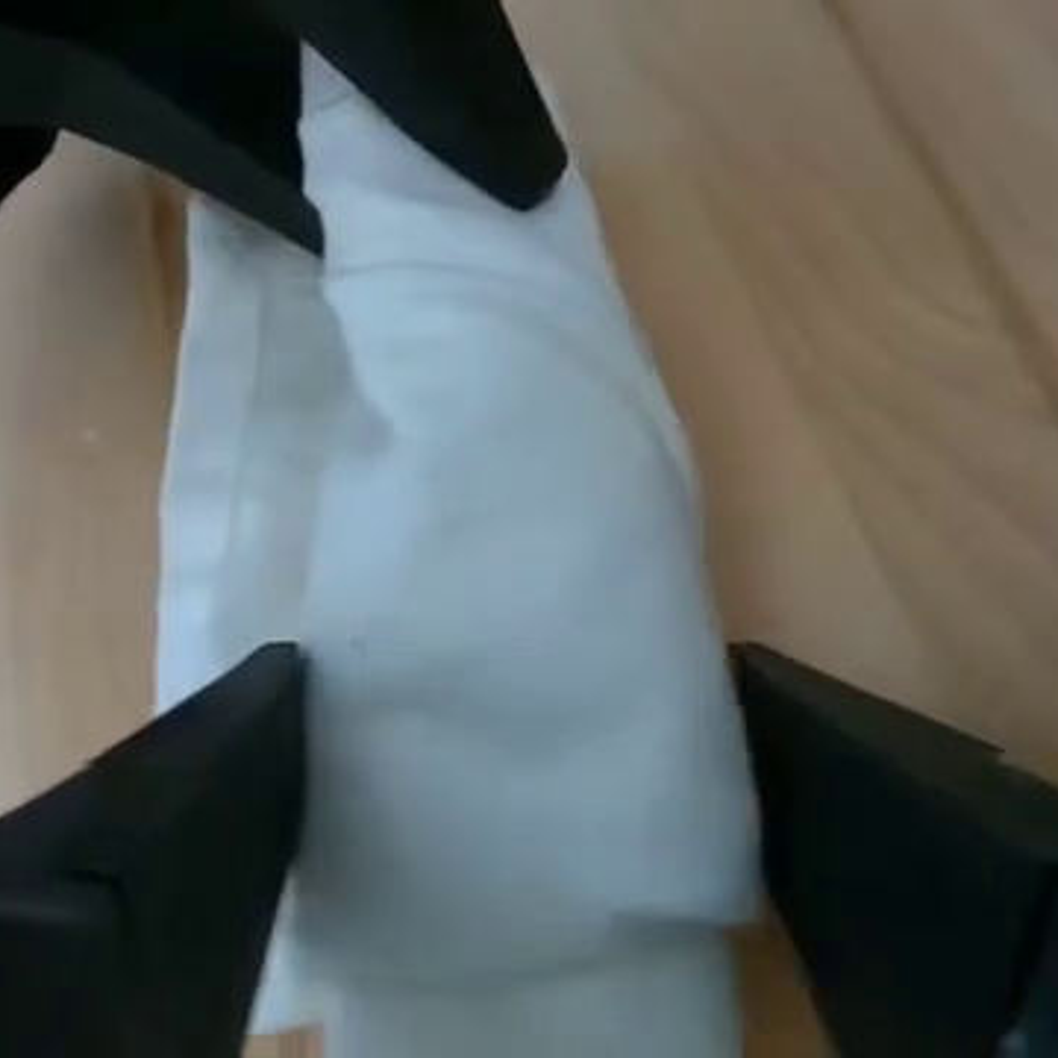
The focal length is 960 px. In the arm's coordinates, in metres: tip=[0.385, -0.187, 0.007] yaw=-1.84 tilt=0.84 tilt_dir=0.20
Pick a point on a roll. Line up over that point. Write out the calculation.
Roll: at (504, 706)
Where the gripper would land: (513, 707)
Gap right in the image ≈ 0.002 m
Gap up in the image ≈ -0.001 m
Image right, in the arm's axes = (cos(yaw), sin(yaw)) = (cos(-1.84), sin(-1.84)) = (-0.266, -0.964)
Image up, in the arm's axes = (-sin(yaw), cos(yaw)) = (0.964, -0.266)
Move = gap right × image right + gap up × image up = 0.002 × (-0.266, -0.964) + (-0.001) × (0.964, -0.266) = (-0.001, -0.002) m
New position = tip + move = (0.385, -0.187) + (-0.001, -0.002) = (0.384, -0.189) m
Distance to move = √((-0.001)² + (-0.002)²) = 0.002 m
Lined up to begin with (within 0.02 m)? 0.002 < 0.02, so yes
